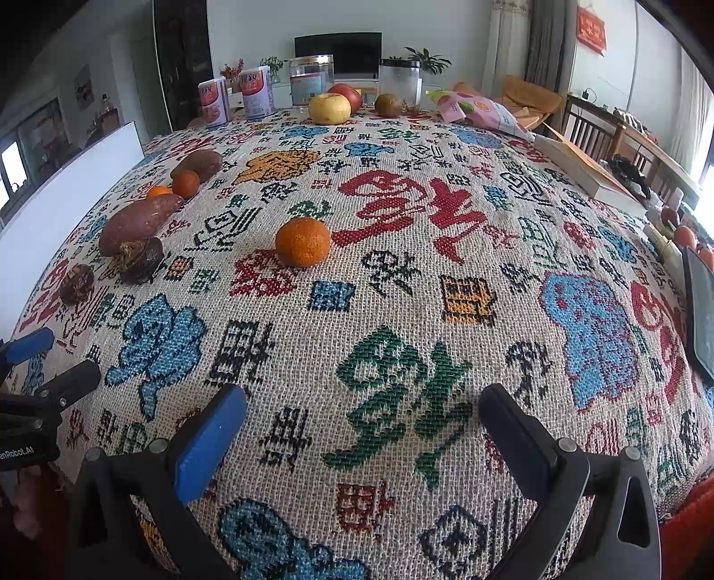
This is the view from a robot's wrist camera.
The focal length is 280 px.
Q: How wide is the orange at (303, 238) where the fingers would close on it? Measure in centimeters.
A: 3.1 cm
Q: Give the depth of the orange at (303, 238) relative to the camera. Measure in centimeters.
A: 14.4 cm
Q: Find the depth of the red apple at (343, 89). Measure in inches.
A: 14.4 in
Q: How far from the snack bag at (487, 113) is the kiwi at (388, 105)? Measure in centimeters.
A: 18.2 cm
